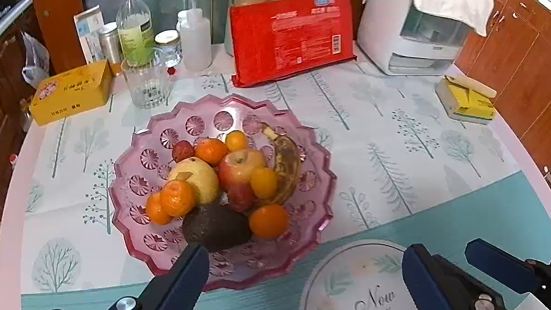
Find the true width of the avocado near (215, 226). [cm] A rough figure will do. 5 cm
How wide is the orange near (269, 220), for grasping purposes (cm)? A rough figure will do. 4 cm
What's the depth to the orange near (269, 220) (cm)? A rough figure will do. 31 cm
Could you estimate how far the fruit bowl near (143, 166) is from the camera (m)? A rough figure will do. 0.34 m
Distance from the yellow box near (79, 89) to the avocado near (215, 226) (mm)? 406 mm
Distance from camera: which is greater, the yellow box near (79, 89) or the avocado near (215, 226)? the yellow box
